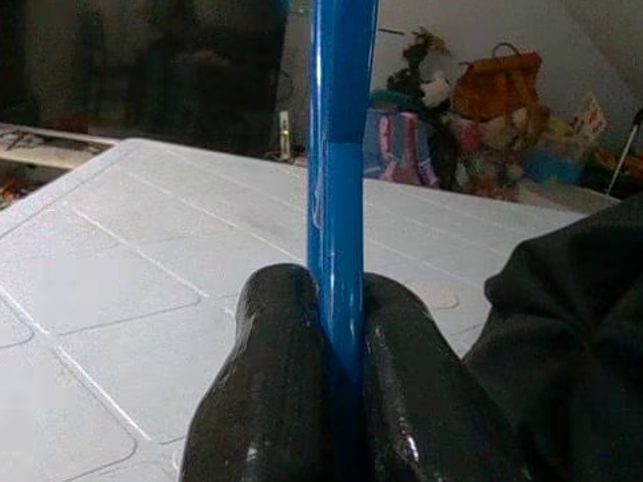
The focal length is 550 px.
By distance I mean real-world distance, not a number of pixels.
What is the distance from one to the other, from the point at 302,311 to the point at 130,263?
0.39m

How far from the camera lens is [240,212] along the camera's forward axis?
596 millimetres

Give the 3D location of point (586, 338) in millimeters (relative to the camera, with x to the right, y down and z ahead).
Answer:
(108, 40, 226)

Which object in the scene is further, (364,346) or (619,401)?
(619,401)

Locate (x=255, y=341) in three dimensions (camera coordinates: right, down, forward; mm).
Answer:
(-9, 13, 70)

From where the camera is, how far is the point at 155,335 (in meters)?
0.34

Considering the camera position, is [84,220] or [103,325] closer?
[103,325]

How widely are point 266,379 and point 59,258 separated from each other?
16.03 inches

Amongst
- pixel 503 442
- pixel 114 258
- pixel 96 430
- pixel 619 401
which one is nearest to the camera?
pixel 503 442

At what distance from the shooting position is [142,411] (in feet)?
0.91

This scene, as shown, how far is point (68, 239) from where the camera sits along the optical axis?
0.45m

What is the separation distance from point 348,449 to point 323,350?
0.01m

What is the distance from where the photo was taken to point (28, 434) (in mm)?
246

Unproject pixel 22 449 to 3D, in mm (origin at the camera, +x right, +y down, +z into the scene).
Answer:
(-138, 96, 238)

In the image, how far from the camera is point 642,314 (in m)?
0.22

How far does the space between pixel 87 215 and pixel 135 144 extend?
312mm

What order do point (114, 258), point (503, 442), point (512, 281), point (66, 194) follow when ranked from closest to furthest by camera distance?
point (503, 442), point (512, 281), point (114, 258), point (66, 194)

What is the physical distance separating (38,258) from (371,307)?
1.321 feet

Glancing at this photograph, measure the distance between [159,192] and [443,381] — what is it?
586 millimetres

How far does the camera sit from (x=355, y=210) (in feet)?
0.27

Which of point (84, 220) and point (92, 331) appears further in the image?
point (84, 220)

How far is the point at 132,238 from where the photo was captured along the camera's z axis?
0.48m

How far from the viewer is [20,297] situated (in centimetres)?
35.4
